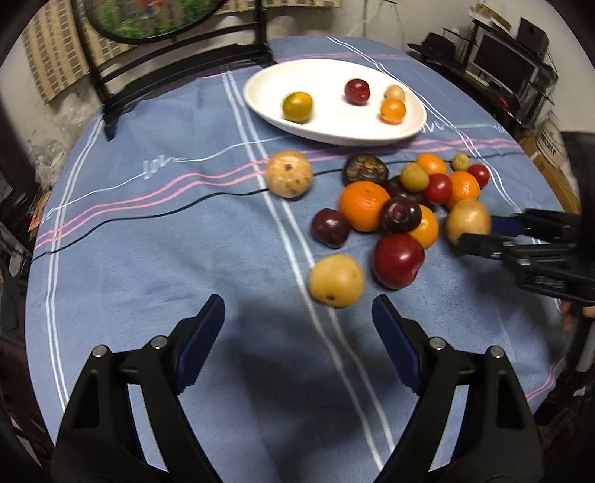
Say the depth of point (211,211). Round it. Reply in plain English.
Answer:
The range from the camera to point (211,211) is 20 centimeters.
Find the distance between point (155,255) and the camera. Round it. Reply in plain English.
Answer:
In this image, the depth of point (155,255) is roughly 18 centimeters.
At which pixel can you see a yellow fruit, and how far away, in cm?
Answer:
(336,280), 15 centimeters
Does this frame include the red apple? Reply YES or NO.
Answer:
YES
